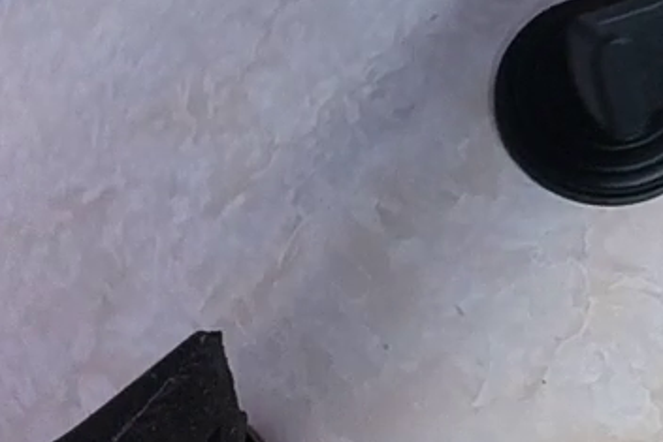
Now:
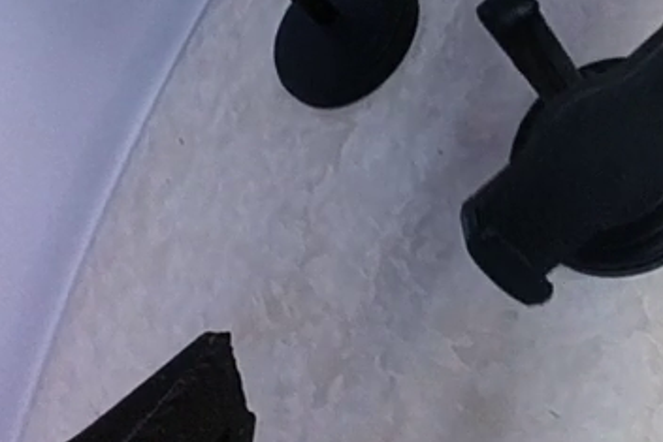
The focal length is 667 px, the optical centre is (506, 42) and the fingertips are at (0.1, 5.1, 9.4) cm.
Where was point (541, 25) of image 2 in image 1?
out of view
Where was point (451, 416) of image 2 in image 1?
[349, 276]
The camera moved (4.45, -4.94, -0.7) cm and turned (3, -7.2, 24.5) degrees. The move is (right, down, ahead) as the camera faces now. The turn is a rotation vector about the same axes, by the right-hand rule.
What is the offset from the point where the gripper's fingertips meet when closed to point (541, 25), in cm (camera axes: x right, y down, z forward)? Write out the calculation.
Match in image 1: out of view, so can't triangulate
Depth ≈ 20.9 cm
Right of the camera = (x - centre x) · depth / focal length = (541 - 506) · 20.9 / 667 = 1.1 cm
Down from the camera = (y - centre y) · depth / focal length = (25 - 42) · 20.9 / 667 = -0.5 cm
Offset = (right, down, depth) - fingertips = (1.1, -0.5, 20.9) - (0.1, 5.1, 9.4) = (1.0, -5.6, 11.5) cm
Between the fingers? no
